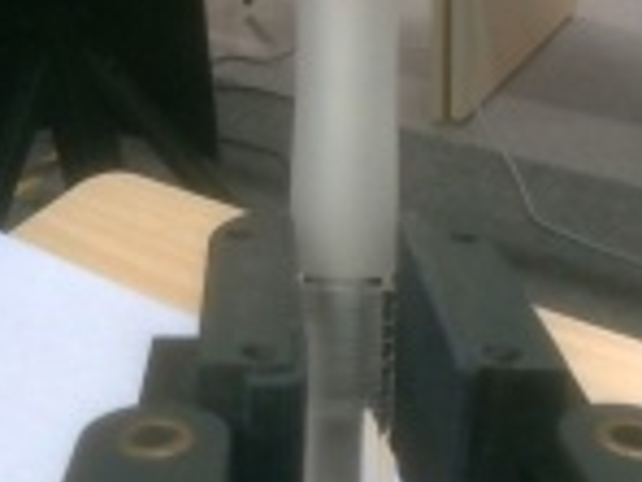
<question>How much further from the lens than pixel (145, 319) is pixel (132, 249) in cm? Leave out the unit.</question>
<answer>7</answer>
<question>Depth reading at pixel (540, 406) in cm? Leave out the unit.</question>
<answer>7</answer>
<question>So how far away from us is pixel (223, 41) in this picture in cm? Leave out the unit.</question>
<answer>217</answer>
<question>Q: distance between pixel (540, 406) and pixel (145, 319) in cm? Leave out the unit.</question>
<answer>35</answer>
